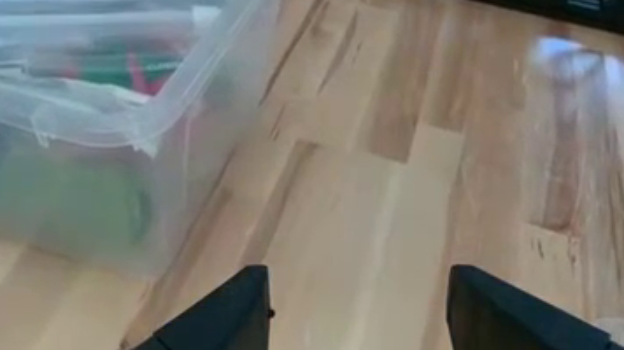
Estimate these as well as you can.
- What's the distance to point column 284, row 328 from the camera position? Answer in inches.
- Maybe 13.6 in.
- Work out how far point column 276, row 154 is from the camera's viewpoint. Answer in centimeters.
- Roughly 44.6 cm.
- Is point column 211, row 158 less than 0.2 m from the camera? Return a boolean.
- false
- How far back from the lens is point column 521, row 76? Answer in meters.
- Somewhere near 0.547 m.
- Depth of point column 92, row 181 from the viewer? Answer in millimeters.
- Roughly 292 mm.
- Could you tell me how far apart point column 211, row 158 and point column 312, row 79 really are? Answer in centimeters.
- They're about 16.8 cm apart.
